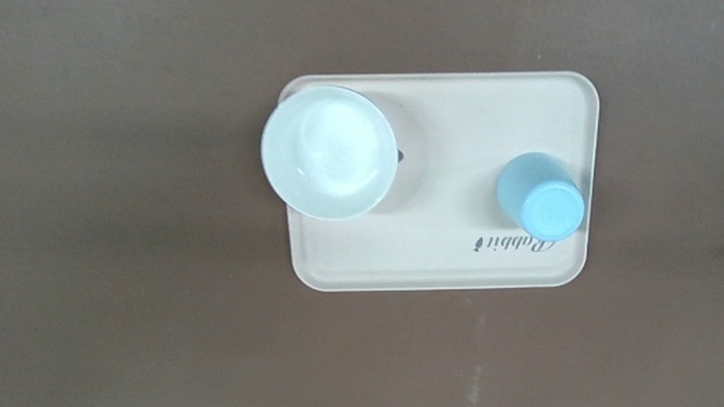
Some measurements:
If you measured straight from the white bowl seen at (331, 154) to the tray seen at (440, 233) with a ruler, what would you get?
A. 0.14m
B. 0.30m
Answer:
A
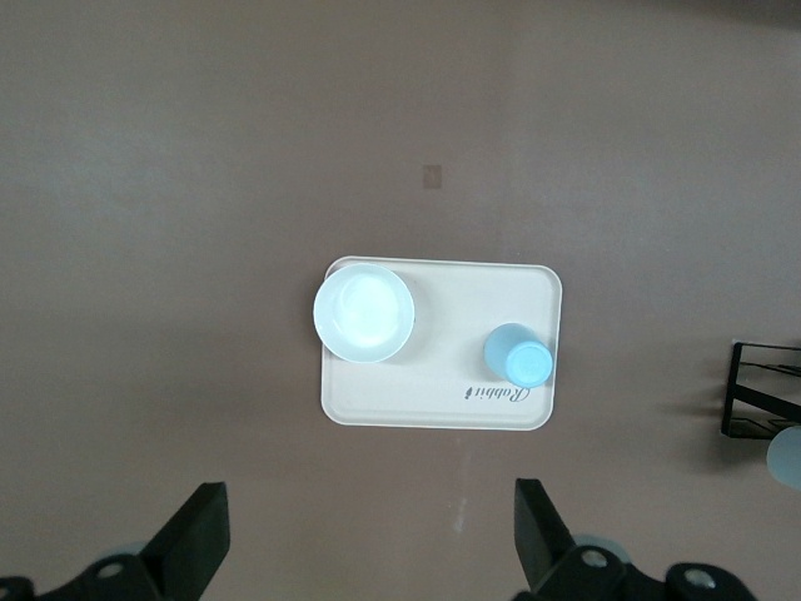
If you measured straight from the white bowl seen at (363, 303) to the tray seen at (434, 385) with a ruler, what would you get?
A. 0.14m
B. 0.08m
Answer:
A
